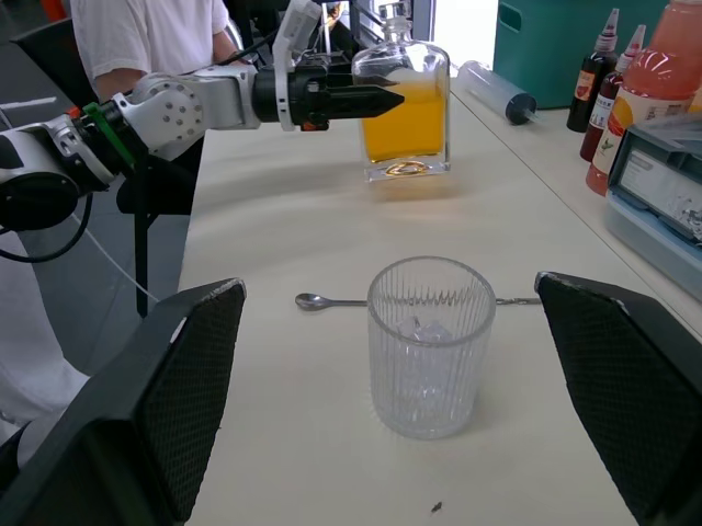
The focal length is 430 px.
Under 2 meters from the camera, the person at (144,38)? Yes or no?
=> yes
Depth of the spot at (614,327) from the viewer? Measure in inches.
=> The depth is 2.9 inches.
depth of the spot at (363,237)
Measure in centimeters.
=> 42.0 centimeters.
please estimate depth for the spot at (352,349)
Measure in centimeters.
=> The camera is 32.0 centimeters from the spot at (352,349).
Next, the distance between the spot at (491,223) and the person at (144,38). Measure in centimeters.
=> 91.7 centimeters
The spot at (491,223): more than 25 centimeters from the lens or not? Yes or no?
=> yes
